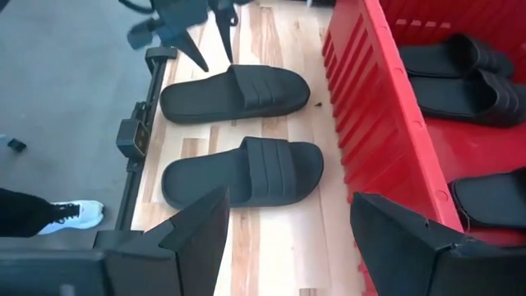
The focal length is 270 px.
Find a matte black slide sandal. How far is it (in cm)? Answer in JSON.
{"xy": [269, 171], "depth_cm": 35.9}
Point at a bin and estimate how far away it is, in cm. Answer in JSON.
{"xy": [408, 153], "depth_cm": 23.0}
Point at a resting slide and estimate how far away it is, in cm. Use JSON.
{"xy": [446, 60], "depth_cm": 54.1}
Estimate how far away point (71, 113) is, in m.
1.43
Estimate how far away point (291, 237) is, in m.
0.38
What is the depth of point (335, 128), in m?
0.46
